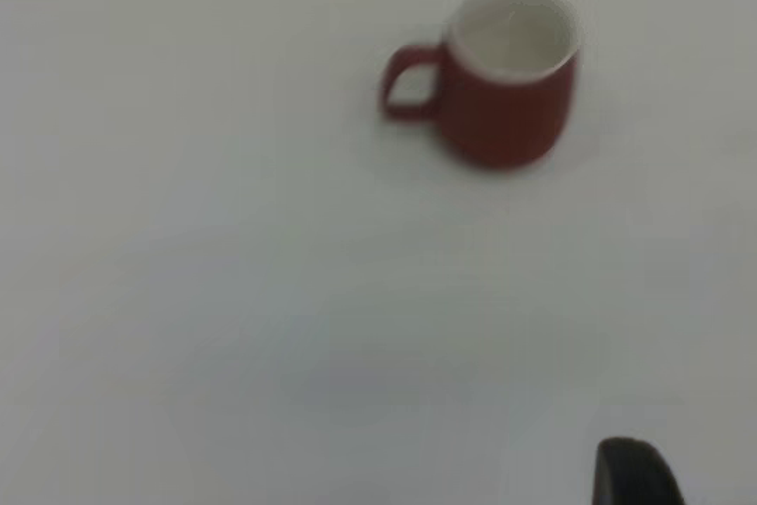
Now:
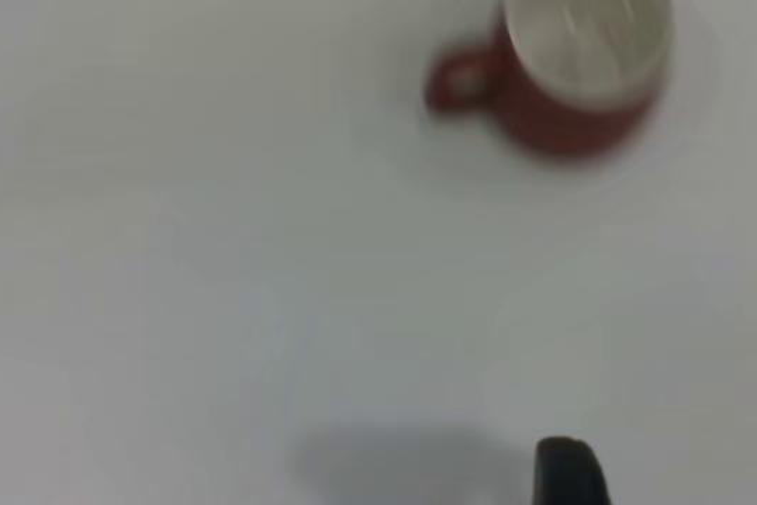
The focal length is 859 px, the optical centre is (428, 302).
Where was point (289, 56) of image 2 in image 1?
[272, 74]
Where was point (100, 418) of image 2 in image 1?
[49, 312]
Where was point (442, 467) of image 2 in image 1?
[347, 388]
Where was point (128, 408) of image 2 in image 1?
[76, 307]
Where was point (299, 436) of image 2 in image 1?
[223, 348]
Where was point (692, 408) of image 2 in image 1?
[573, 366]
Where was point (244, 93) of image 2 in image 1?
[230, 93]
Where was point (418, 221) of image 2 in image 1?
[357, 198]
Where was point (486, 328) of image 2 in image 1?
[402, 284]
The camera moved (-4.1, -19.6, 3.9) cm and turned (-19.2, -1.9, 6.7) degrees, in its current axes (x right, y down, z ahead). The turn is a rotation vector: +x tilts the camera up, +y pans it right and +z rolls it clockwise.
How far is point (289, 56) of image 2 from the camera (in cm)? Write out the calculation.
Match in image 1: (272, 74)
Lens distortion: small
Without the rotation = (272, 74) rotated by (19.2, 1.9, -6.7) degrees = (231, -252)
Disparity in y = -252 - 56 = -308 px
Pixels from centre = -252 - 302 = -554 px
Depth = (focal length * move down - pixels from centre * move ahead) / disparity = (859 * (-19.6) - (-554) * 3.9) / (-308) = (-16836.4 - (-2160.6)) / (-308) = -14675.8 / (-308) = 47.6 cm
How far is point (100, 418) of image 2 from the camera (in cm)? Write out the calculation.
Match in image 1: (49, 312)
Lens distortion: small
Without the rotation = (49, 312) rotated by (19.2, 1.9, -6.7) degrees = (53, 62)
Disparity in y = 62 - 418 = -356 px
Pixels from centre = 62 - 302 = -240 px
Depth = (focal length * move down - pixels from centre * move ahead) / disparity = (859 * (-19.6) - (-240) * 3.9) / (-356) = (-16836.4 - (-936)) / (-356) = -15900.4 / (-356) = 44.7 cm
